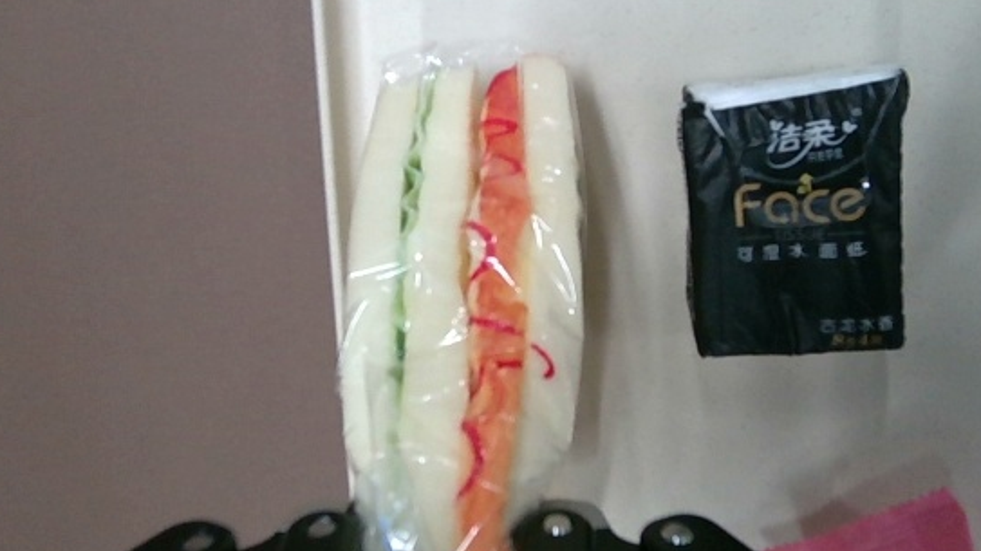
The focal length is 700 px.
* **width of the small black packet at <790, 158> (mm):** 49
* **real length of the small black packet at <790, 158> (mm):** 70
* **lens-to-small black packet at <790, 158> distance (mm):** 170
